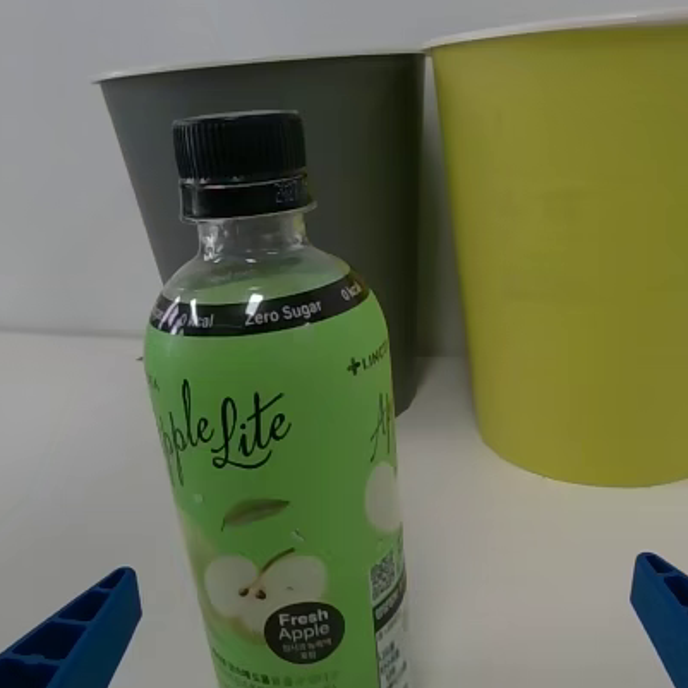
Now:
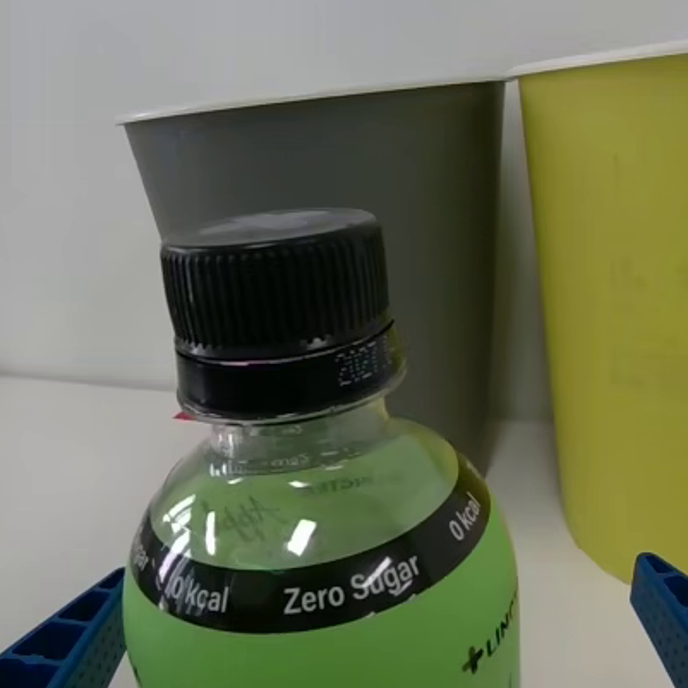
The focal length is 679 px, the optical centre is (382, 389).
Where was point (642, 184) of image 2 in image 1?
[522, 134]
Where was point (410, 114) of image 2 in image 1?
[344, 77]
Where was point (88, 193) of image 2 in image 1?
[47, 151]
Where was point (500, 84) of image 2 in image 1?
[419, 57]
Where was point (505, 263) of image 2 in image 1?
[430, 216]
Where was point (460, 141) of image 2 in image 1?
[386, 102]
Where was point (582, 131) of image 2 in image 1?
[478, 92]
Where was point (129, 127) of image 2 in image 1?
[104, 84]
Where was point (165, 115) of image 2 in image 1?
[138, 73]
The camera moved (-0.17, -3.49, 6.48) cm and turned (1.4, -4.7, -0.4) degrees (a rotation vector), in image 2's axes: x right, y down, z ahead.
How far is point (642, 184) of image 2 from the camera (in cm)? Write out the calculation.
Match in image 1: (522, 134)
Lens distortion: small
Corrected for the turn = (522, 134) rotated by (-1.4, 4.7, 0.4) degrees = (581, 149)
Parallax in x = 581 - 642 = -61 px
Pixels from centre = 581 - 382 = 199 px
Depth = (focal length * move right - pixels from centre * move ahead) / parallax = (679 * (-0.17) - 199 * 6.48) / (-61) = (-115.43 - 1289.52) / (-61) = -1404.95 / (-61) = 23.0 cm
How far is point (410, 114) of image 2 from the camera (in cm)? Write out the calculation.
Match in image 1: (344, 77)
Lens distortion: small
Corrected for the turn = (344, 77) rotated by (-1.4, 4.7, 0.4) degrees = (402, 97)
Parallax in y = 97 - 114 = -17 px
Pixels from centre = 97 - 389 = -292 px
Depth = (focal length * move down - pixels from centre * move ahead) / parallax = (679 * (-3.49) - (-292) * 6.48) / (-17) = (-2369.71 - (-1892.16)) / (-17) = -477.55 / (-17) = 28.1 cm
